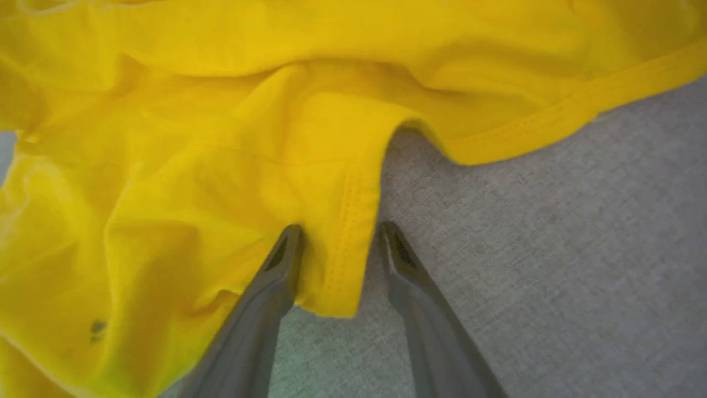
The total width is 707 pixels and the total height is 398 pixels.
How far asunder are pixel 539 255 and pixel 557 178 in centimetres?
2.7

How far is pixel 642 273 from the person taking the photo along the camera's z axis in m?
0.08

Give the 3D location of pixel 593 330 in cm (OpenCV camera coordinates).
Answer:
(7.4, 4.2, 8.0)

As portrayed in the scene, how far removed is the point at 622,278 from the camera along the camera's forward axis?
8.1 centimetres

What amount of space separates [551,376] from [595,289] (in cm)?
3.0

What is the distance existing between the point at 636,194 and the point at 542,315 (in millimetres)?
51

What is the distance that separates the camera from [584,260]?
0.278ft

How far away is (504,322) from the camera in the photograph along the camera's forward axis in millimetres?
87

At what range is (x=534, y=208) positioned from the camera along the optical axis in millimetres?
92

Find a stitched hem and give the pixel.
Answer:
(344, 249)

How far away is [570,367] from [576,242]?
0.125 feet

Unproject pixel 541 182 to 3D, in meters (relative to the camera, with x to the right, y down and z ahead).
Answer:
(0.066, -0.003, 0.093)

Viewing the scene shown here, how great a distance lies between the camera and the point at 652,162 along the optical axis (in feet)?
0.28

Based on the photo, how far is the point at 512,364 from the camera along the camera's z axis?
84mm

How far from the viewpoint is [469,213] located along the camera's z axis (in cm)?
9.3
